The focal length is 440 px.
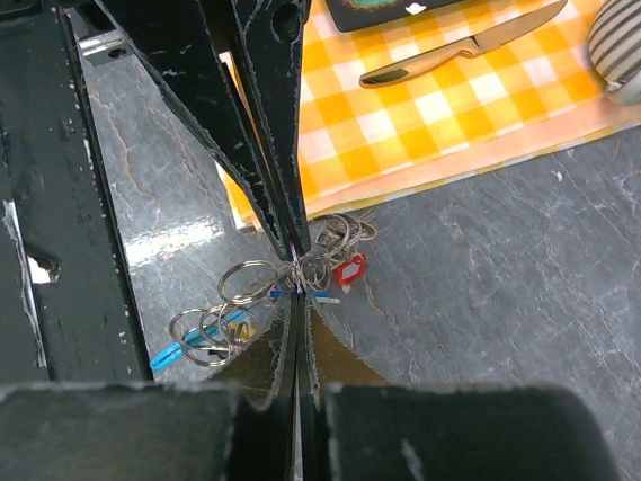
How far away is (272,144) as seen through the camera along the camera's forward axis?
0.12 meters

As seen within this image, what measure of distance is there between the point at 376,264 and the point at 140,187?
0.623ft

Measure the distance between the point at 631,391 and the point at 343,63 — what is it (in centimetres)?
33.8

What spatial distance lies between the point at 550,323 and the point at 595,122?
0.18 m

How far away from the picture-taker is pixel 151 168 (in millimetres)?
336

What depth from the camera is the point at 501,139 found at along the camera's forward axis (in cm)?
36.6

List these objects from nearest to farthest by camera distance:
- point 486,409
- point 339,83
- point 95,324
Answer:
point 486,409, point 95,324, point 339,83

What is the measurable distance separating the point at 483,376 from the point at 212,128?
287 mm

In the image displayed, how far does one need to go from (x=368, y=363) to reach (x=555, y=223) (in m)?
0.19

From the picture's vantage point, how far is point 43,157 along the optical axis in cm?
32.8

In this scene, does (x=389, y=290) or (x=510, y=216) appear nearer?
(x=389, y=290)

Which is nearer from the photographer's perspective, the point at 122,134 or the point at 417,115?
the point at 122,134

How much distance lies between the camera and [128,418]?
3.2 cm

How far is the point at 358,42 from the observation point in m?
0.38

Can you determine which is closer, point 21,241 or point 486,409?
point 486,409

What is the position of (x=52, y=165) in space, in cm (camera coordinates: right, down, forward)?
(-20.5, -5.8, 32.8)

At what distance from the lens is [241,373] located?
0.08 m

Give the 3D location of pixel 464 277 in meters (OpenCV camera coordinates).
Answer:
(0.110, 0.028, 0.340)

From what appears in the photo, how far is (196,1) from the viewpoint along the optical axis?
9.1 centimetres

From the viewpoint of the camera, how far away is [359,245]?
338 millimetres

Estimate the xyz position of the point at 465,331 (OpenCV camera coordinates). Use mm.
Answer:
(108, 68, 330)

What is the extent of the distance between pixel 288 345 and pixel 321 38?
0.34m

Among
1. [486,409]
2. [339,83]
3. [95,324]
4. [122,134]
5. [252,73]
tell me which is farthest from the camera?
[339,83]
